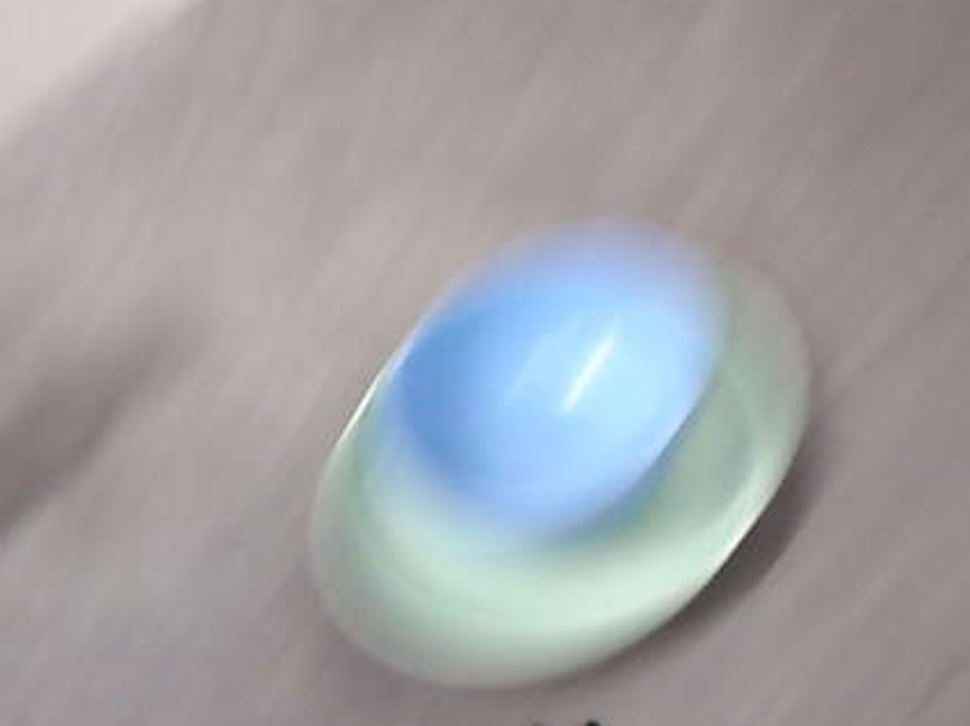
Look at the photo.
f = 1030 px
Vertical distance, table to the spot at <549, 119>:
0mm
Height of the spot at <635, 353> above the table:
34mm
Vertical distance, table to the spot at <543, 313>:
43mm
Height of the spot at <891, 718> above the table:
0mm
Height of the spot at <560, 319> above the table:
40mm
